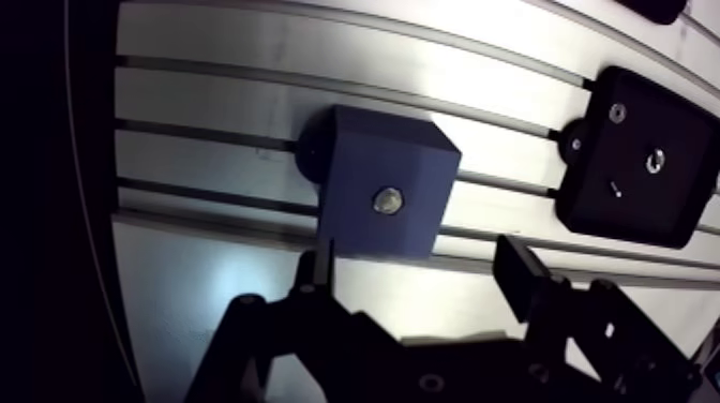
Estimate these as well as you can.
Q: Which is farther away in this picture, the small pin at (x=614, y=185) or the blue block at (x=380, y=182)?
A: the small pin
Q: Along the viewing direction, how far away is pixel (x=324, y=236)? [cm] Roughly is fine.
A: around 25 cm
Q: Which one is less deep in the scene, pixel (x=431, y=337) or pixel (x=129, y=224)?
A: pixel (x=129, y=224)
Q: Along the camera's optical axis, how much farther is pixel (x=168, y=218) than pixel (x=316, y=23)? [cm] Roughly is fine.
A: around 6 cm
